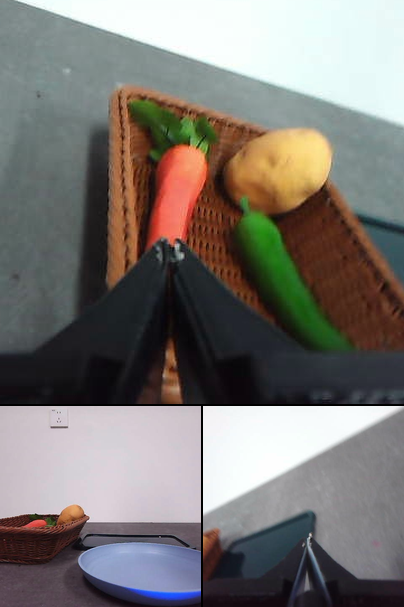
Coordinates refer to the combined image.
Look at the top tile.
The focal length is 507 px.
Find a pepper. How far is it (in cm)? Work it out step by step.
Location: (284, 276)
Opposite edges: (261, 296), (299, 272)
Apparent span = sqrt((299 - 261)^2 + (296 - 272)^2) = 45 px
Actual span ≈ 3.0 cm
Distance = focal length * actual span / apparent span = 507 * 3.0 / 45 = 33.8 cm
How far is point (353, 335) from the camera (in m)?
0.319
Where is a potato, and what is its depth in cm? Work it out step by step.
Location: (279, 170)
Opposite edges: (228, 196), (330, 145)
Apparent span = sqrt((330 - 228)^2 + (196 - 145)^2) = 114 px
Actual span ≈ 9.2 cm
Distance = focal length * actual span / apparent span = 507 * 9.2 / 114 = 40.9 cm
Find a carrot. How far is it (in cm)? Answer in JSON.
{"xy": [178, 193], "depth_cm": 35.2}
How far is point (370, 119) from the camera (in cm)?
90.9
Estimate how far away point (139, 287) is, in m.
0.101
